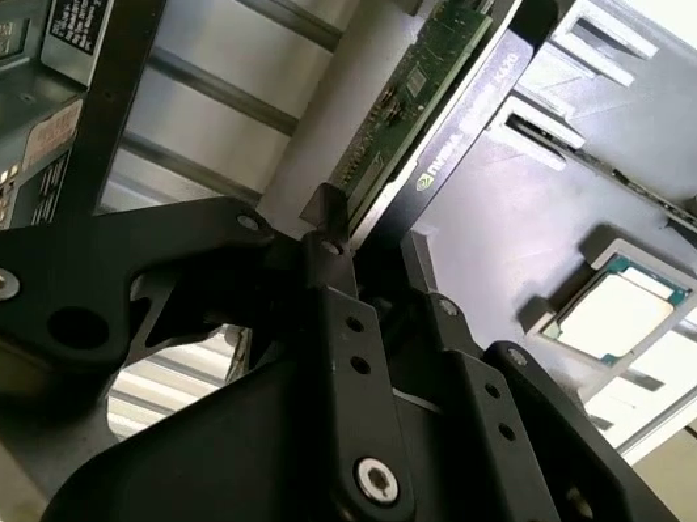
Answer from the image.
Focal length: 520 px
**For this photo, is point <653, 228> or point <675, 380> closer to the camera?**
Point <653, 228>

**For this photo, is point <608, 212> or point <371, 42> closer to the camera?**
Point <371, 42>

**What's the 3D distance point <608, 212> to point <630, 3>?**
87 millimeters

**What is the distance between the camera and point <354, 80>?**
204 millimeters

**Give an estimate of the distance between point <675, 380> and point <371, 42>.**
257 millimeters

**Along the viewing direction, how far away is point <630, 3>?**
189 millimeters

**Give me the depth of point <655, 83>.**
203 millimeters

